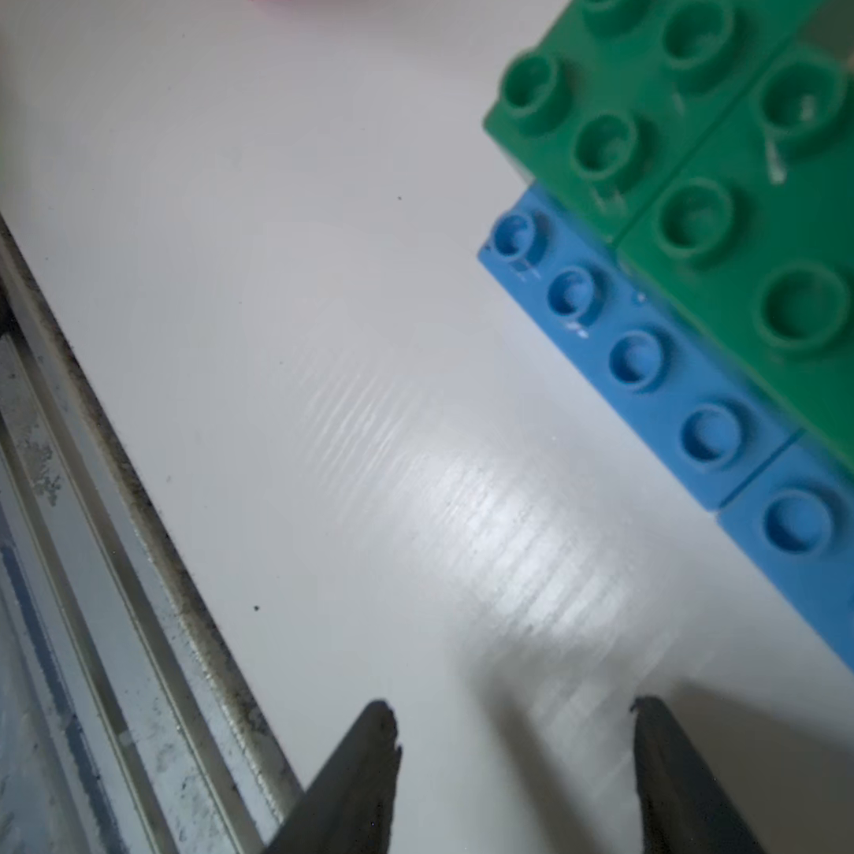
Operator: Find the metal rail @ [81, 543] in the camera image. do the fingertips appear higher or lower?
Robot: lower
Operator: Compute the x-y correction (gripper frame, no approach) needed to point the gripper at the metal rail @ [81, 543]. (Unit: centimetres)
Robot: left by 14.8, down by 2.6
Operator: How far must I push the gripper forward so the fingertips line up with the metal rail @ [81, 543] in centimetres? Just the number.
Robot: 8.6
